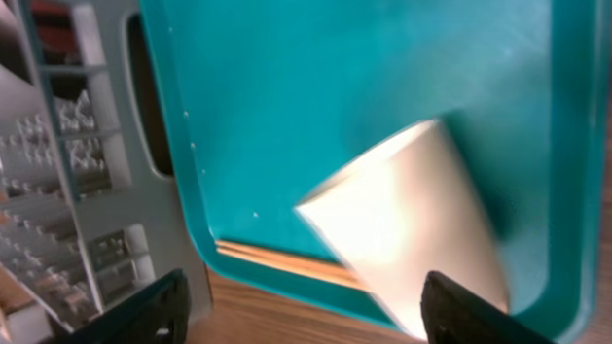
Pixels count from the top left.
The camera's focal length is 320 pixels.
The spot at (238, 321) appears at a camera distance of 33.5 cm.
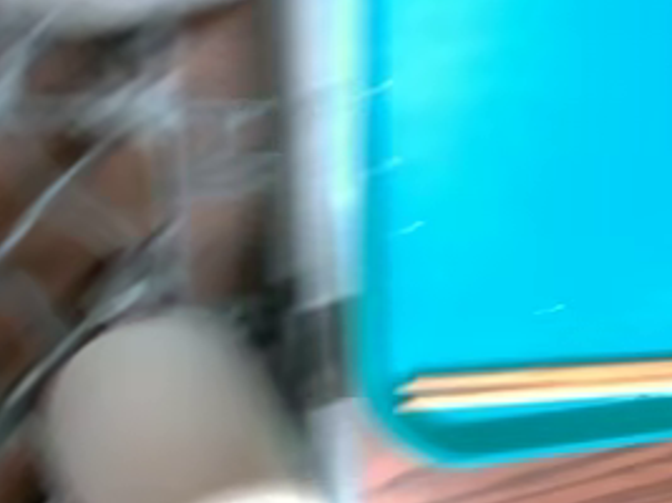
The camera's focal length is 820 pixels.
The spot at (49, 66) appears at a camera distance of 28.8 cm.
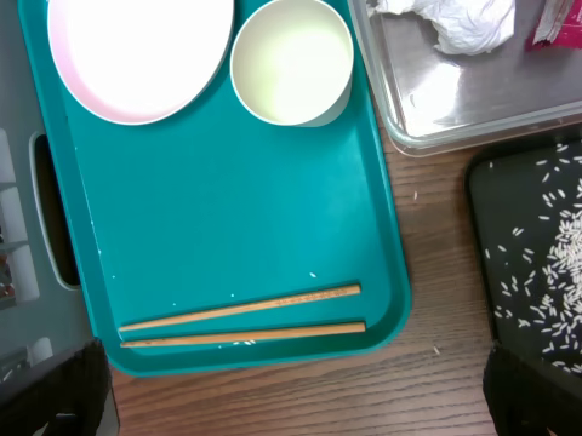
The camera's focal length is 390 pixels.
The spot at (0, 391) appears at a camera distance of 6.6 cm.
